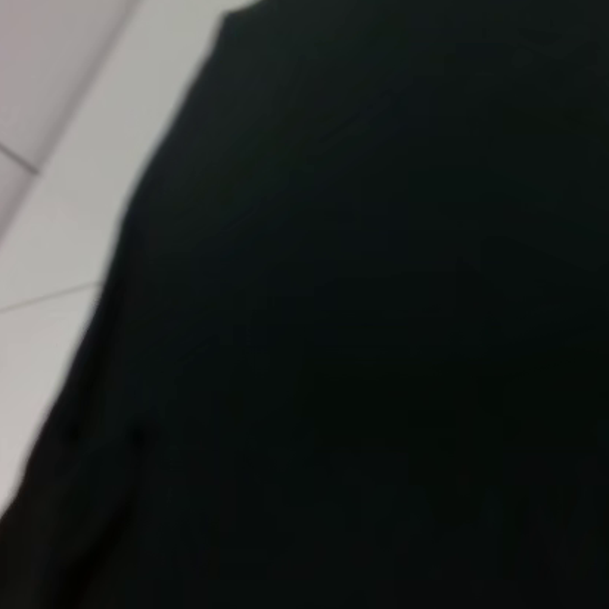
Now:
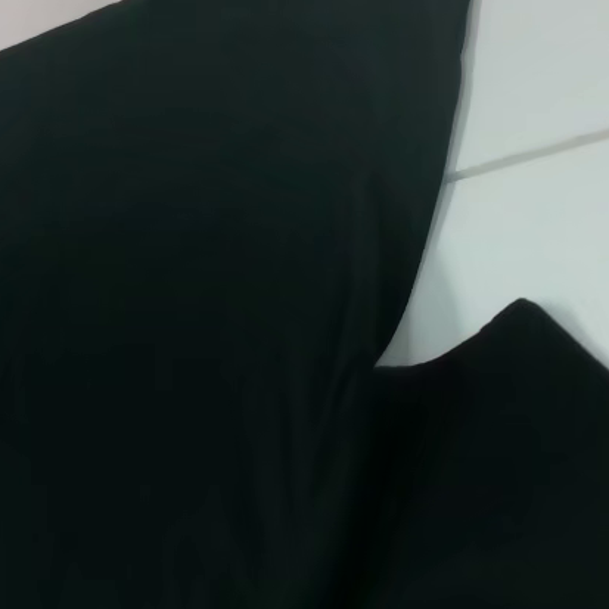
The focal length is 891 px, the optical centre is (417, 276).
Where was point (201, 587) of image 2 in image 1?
[590, 468]
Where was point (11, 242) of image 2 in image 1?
[361, 149]
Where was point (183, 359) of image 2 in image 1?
[541, 261]
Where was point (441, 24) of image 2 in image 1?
out of view
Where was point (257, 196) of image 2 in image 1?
[592, 98]
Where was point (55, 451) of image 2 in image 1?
[437, 342]
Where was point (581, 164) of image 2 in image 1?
out of view
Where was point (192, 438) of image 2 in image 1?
[561, 336]
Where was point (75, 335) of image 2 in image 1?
[436, 237]
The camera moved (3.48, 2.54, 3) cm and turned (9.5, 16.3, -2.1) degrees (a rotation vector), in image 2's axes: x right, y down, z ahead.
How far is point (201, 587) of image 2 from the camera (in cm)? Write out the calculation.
Same point in image 1: (590, 468)
Lens distortion: small
With the camera's turn undone = (590, 468) rotated by (-9.5, -16.3, 2.1) degrees = (326, 629)
Disparity in x = 326 − 201 = 125 px
Pixels from centre = 326 − 417 = -91 px
Depth = (focal length × move right − pixels from centre × move ahead) / disparity = (891 × 3.48 − (-91) × 3) / 125 = (3100.68 − (-273)) / 125 = 3373.68 / 125 = 27.0 cm
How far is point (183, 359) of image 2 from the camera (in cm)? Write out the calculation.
Same point in image 1: (541, 261)
Lens distortion: small
With the camera's turn undone = (541, 261) rotated by (-9.5, -16.3, 2.1) degrees = (283, 411)
Disparity in x = 283 − 183 = 100 px
Pixels from centre = 283 − 417 = -134 px
Depth = (focal length × move right − pixels from centre × move ahead) / disparity = (891 × 3.48 − (-134) × 3) / 100 = (3100.68 − (-402)) / 100 = 3502.68 / 100 = 35.0 cm
